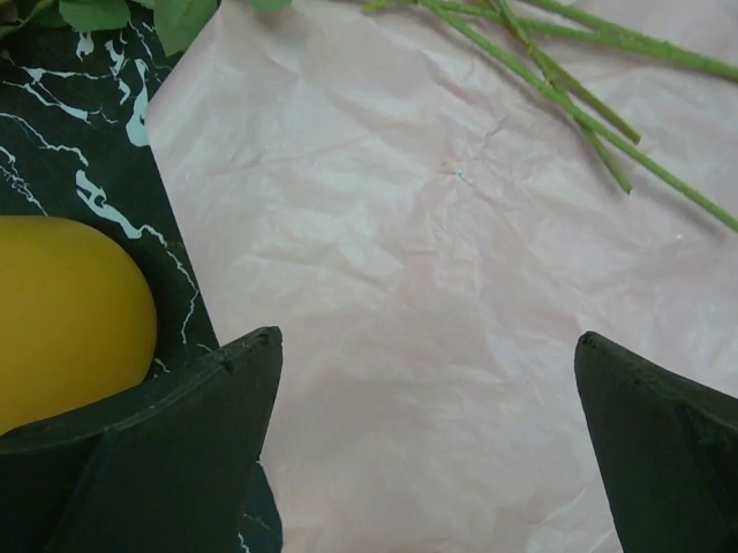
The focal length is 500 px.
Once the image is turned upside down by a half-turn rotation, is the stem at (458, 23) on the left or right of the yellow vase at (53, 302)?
left

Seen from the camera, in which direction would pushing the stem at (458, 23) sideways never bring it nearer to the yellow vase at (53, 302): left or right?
right

